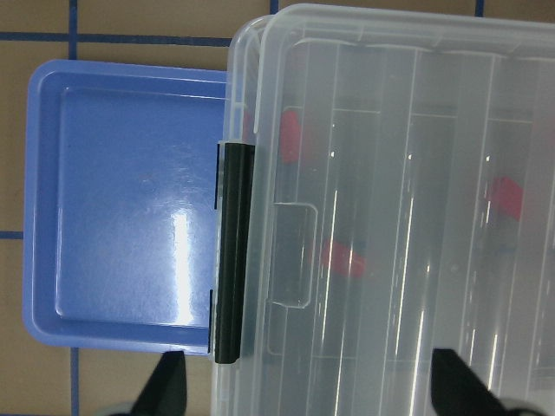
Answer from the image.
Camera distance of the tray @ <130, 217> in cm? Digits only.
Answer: 49.0
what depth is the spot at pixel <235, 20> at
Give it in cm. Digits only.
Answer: 48.0
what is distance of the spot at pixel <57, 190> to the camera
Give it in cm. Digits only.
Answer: 48.5
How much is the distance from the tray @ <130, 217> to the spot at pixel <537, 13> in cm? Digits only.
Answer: 55.1
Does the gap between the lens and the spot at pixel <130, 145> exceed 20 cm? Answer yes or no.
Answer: Yes.
